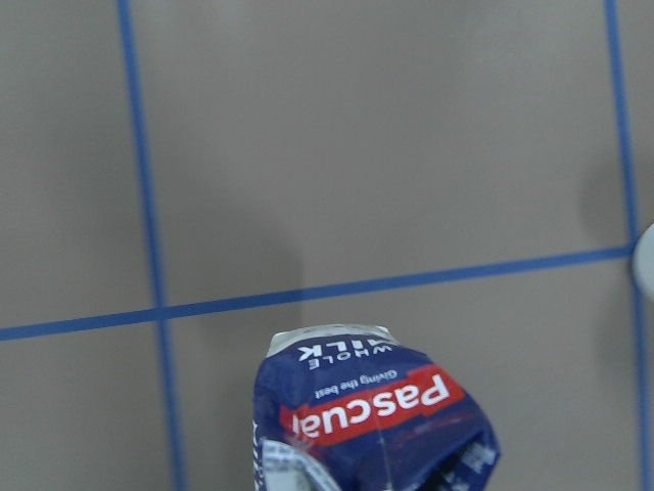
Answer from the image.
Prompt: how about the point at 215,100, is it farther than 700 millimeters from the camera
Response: No

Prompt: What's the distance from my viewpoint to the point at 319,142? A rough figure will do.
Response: 372 millimeters

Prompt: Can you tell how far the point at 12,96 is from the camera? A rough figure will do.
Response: 353 millimeters

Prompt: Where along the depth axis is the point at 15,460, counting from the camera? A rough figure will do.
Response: 361 millimeters

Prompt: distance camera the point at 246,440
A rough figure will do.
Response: 376 millimeters

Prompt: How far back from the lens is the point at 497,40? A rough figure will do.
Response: 380 millimeters

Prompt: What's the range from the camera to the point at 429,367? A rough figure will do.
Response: 187 millimeters

